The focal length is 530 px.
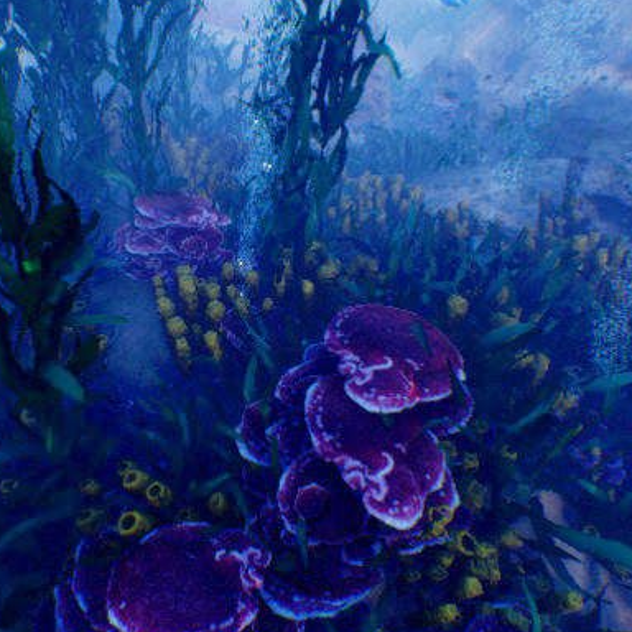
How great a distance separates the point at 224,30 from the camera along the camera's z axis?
56.3ft

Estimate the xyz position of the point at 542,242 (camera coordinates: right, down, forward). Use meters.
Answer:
(2.72, -0.91, 6.98)

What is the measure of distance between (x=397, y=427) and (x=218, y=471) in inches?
64.0

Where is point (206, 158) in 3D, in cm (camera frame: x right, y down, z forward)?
(-175, -248, 808)

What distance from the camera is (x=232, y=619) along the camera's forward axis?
275 centimetres

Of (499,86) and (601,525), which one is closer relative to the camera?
(601,525)

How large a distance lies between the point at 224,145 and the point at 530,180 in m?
4.98

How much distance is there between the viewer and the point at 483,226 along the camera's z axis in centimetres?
700

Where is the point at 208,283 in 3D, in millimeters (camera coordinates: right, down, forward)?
(-1140, -334, 5341)

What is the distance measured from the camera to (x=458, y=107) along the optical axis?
1449cm

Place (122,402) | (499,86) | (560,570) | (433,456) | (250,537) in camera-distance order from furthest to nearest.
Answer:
(499,86) > (122,402) > (560,570) > (433,456) > (250,537)

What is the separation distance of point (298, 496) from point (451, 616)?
3.40 ft

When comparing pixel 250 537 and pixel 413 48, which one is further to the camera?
pixel 413 48

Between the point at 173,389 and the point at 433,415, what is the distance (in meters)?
2.28

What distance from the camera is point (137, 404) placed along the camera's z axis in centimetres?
437

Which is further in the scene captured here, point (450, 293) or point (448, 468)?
point (450, 293)

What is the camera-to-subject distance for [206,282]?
17.6ft

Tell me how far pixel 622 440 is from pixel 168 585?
3.78 m

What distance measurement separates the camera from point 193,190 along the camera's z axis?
769cm

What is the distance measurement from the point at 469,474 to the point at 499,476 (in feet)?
0.85

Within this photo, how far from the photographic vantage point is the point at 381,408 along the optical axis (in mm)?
3391

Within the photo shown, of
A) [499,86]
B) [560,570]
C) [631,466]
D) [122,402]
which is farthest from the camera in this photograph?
[499,86]

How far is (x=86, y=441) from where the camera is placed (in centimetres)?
372
